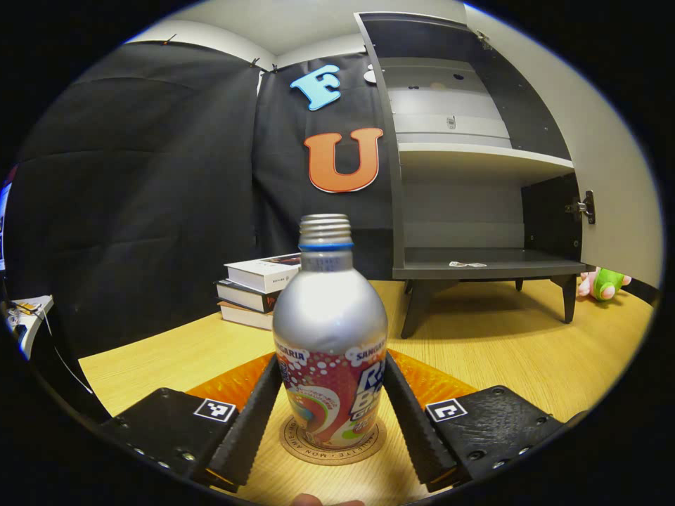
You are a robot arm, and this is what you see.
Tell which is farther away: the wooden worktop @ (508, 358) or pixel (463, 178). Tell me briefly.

Pixel (463, 178), it's more distant.

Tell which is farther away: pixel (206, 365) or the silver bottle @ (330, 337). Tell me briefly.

Pixel (206, 365), it's more distant.

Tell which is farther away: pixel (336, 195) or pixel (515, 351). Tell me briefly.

Pixel (336, 195), it's more distant.

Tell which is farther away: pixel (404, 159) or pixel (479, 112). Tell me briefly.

Pixel (479, 112), it's more distant.

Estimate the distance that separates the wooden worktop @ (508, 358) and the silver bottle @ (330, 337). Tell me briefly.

Looks like 11.8 in.

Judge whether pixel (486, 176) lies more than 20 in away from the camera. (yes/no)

No.

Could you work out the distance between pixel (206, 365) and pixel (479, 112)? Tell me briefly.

They're about 35.9 in apart.

